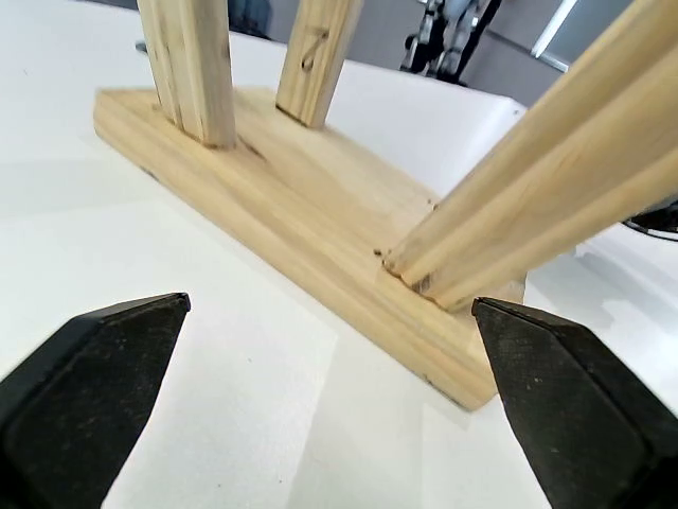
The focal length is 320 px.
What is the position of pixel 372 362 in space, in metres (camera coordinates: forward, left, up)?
(0.142, -0.015, -0.037)

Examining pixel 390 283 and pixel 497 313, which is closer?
pixel 497 313

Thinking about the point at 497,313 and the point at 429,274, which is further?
the point at 429,274

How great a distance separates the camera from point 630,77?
81mm

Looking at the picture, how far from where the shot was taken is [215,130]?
0.165 m

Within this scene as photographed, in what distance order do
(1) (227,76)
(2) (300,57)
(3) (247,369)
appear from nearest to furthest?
(3) (247,369) → (1) (227,76) → (2) (300,57)

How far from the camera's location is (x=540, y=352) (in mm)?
67

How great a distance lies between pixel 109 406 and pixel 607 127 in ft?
0.456

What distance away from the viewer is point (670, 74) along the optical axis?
0.251 ft

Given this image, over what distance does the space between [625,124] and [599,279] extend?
27.2 cm

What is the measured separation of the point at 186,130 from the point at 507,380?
18.2cm

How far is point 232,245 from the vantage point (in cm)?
16.1

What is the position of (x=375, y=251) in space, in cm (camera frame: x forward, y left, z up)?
(16.3, -1.9, 1.3)

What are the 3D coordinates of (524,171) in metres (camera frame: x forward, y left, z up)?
(0.103, -0.060, 0.034)

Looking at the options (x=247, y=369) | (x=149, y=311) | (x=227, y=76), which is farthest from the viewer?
(x=227, y=76)

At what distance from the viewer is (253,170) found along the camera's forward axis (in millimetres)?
169

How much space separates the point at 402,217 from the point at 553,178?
10.4 cm

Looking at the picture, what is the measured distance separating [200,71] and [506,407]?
0.173 meters

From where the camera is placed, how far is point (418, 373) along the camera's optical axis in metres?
0.147

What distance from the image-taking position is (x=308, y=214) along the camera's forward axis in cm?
16.1

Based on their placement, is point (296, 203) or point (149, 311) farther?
point (296, 203)

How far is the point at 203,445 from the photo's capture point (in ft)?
0.321
